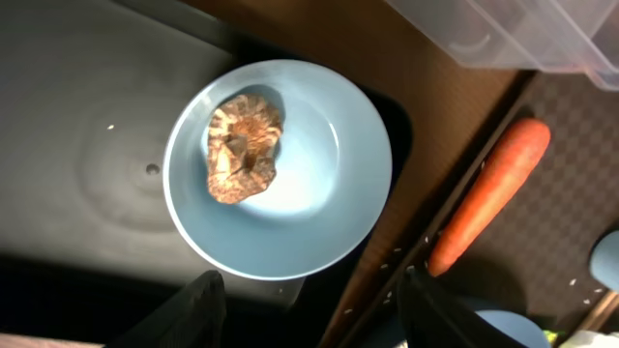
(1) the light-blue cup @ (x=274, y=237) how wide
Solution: 11.7cm
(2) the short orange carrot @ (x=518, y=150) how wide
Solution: 2.6cm
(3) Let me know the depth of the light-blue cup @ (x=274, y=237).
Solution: 20.0cm
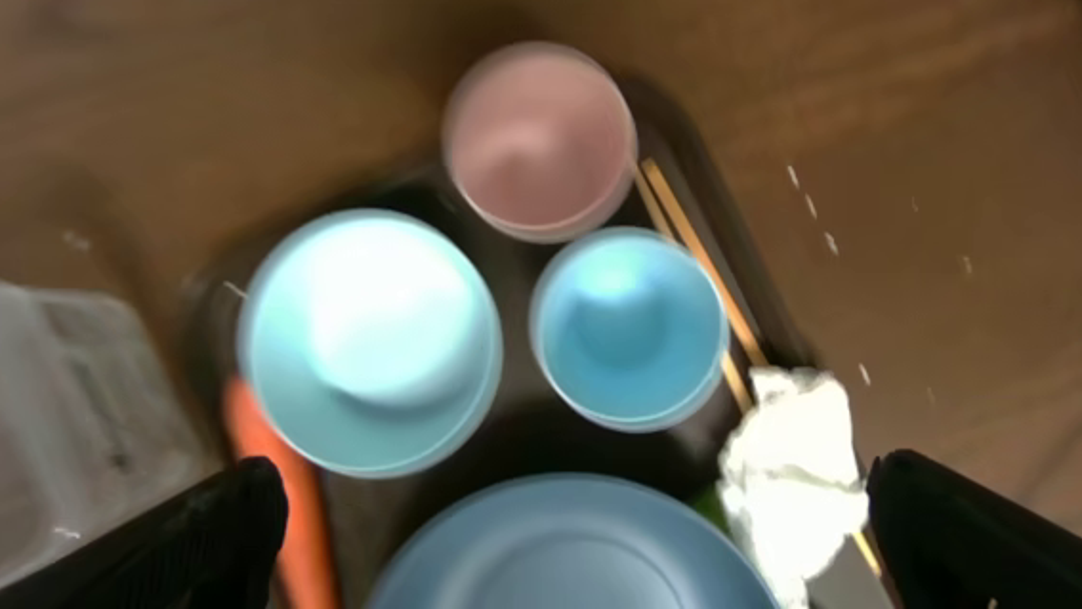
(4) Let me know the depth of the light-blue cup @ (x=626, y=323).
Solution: 29.1cm
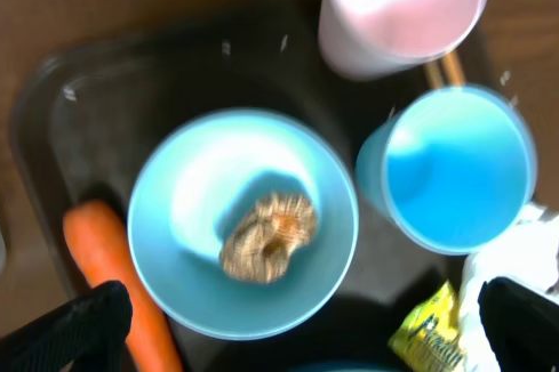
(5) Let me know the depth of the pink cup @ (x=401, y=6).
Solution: 18.3cm
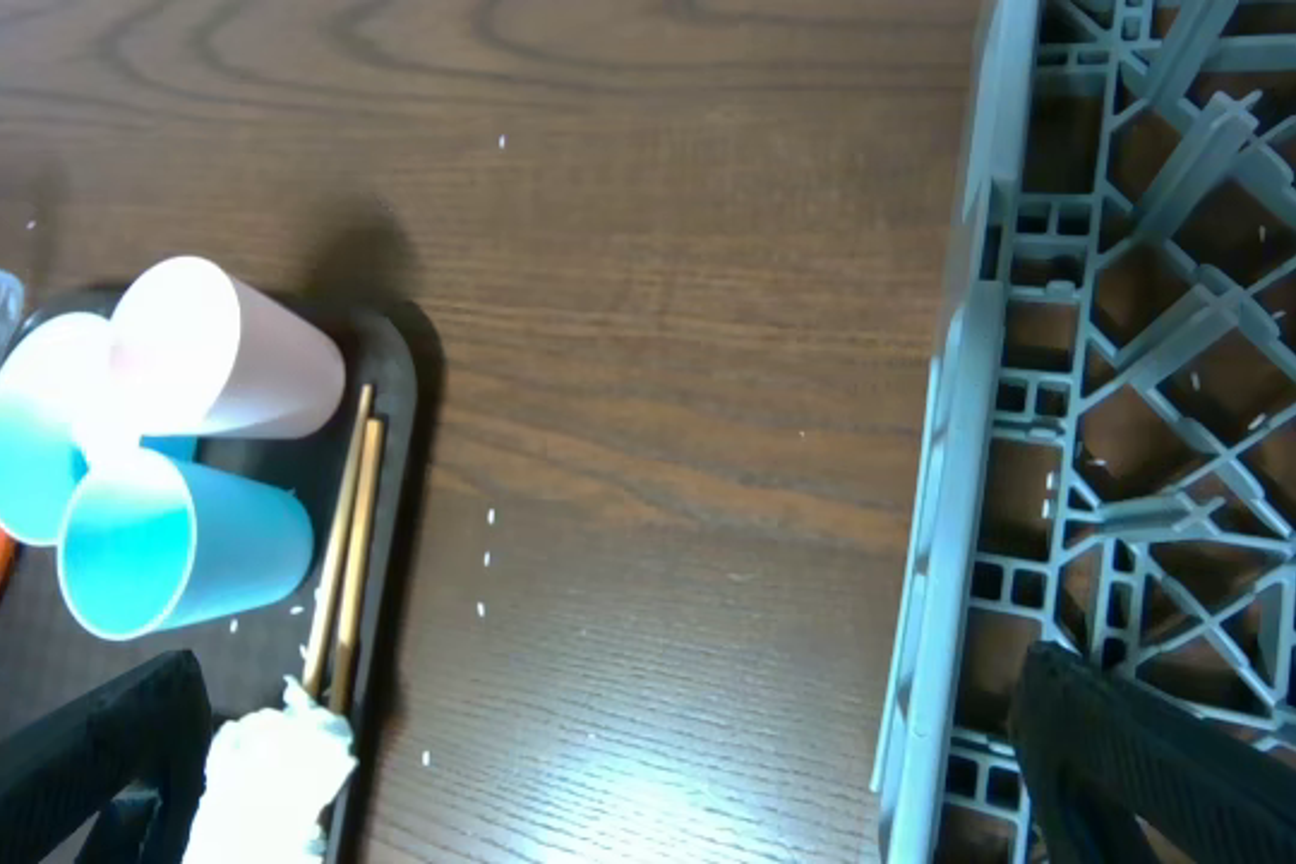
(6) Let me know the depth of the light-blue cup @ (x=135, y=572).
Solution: 34.2cm
